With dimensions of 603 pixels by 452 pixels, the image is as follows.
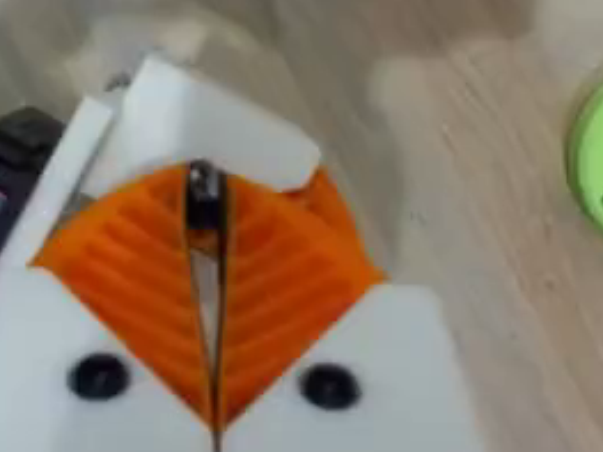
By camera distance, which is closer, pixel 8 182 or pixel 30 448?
pixel 30 448

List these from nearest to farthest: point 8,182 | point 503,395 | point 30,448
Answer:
point 30,448 < point 8,182 < point 503,395

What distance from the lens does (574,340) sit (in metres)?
0.426

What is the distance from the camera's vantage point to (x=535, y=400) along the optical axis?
433 mm

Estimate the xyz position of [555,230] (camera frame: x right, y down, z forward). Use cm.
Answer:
(11.8, 0.1, 41.2)

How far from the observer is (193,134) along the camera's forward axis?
0.677 feet

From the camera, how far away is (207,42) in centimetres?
38.2

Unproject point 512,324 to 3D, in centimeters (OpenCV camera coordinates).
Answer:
(9.9, 4.6, 42.3)

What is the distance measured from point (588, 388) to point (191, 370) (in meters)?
0.340

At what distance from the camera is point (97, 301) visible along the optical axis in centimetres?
14.5

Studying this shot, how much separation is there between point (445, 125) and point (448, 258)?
2.52 inches

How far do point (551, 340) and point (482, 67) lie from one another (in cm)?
13.6

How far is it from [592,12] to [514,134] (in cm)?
6.3

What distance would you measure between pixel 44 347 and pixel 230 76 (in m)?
0.266

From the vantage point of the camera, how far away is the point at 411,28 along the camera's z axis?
385 millimetres

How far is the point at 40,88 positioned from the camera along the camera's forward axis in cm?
38.3

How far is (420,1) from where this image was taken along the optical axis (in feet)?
1.254

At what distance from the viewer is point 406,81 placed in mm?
391

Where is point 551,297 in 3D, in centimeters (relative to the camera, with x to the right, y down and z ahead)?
(11.7, 3.3, 42.0)

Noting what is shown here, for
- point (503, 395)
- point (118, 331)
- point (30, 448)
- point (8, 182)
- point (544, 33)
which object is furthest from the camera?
point (503, 395)

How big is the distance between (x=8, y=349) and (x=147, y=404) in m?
0.026

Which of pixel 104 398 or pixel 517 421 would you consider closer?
pixel 104 398
